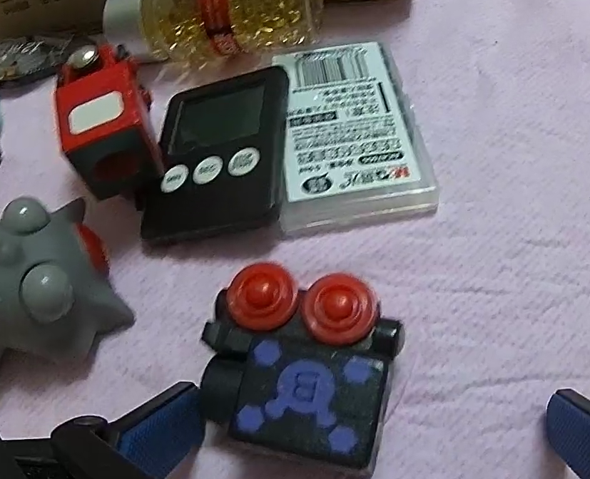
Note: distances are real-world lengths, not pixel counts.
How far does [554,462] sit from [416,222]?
0.293ft

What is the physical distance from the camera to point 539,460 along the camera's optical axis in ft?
0.423

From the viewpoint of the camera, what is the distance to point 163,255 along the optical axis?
17.9cm

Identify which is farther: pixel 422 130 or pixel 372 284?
pixel 422 130

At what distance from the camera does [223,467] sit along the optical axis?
14.1cm

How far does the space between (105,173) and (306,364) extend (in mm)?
94

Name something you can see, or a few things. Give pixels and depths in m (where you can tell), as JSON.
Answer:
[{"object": "clear flat case", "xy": [359, 129]}, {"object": "black timer", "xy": [217, 157], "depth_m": 0.179}]

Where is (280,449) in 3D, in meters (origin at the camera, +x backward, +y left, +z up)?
(-0.117, 0.004, -0.049)

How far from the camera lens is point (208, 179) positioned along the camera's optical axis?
0.176 m

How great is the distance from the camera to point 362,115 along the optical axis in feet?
0.617

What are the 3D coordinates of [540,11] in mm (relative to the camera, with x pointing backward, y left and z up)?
(-227, -118, 117)

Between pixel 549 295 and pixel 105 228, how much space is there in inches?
6.16

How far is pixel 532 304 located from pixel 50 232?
0.152m

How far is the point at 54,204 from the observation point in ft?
0.654

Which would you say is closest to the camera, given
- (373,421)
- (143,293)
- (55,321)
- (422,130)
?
(373,421)

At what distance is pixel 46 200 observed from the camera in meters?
0.201

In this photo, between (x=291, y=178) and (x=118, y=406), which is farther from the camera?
(x=291, y=178)

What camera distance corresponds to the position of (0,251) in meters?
0.141
